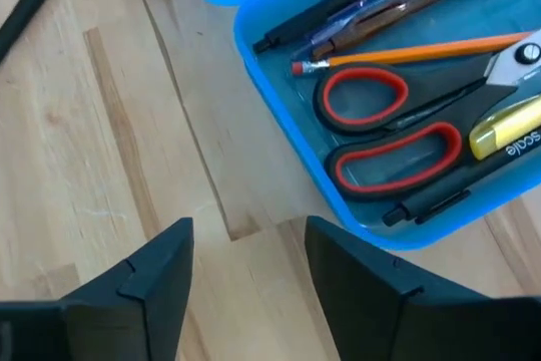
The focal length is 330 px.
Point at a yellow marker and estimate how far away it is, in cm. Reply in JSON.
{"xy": [508, 127], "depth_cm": 14.8}
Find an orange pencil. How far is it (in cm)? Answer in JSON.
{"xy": [403, 50], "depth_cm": 16.9}
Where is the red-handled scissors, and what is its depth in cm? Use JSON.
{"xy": [398, 124], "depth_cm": 16.5}
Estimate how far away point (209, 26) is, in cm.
19.5
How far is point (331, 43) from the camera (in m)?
0.173
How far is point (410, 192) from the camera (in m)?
0.159
